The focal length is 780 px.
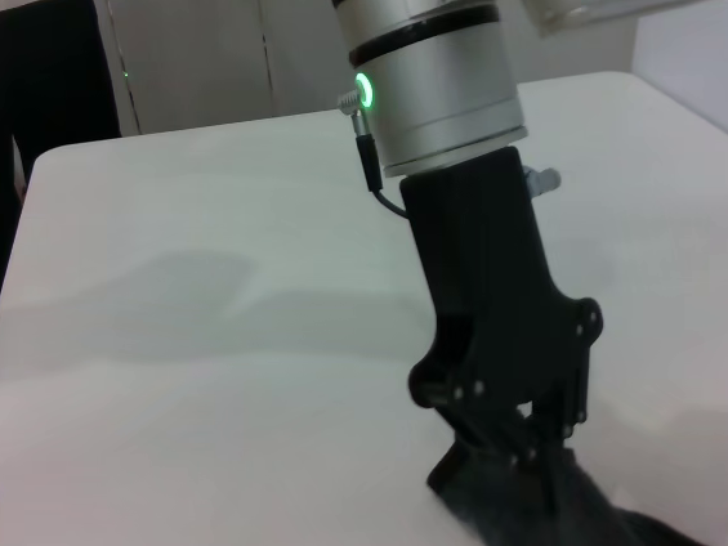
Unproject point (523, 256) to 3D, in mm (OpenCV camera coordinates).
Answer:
(59, -6, 291)

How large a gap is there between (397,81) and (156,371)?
25.3 cm

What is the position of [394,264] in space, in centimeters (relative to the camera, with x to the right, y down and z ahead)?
(2.1, -0.6, 53.8)

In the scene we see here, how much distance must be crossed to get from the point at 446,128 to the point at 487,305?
66 millimetres

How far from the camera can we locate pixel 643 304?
0.493 metres

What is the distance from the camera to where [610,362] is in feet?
1.476

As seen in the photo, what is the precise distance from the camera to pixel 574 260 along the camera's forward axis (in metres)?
0.536

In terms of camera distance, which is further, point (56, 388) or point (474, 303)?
point (56, 388)

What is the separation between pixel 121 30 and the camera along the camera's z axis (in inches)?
65.07

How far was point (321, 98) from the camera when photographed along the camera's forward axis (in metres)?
1.789

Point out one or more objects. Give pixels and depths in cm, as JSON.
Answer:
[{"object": "rag", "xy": [561, 520], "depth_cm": 29.1}]

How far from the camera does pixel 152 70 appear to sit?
170.6 centimetres

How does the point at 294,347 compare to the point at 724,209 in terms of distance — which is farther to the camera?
the point at 724,209

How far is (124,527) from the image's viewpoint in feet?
1.196

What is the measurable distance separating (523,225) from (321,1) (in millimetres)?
1499

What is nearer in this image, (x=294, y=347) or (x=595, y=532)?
(x=595, y=532)

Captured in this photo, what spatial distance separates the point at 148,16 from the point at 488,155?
5.032ft

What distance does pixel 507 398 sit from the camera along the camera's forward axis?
29.4cm
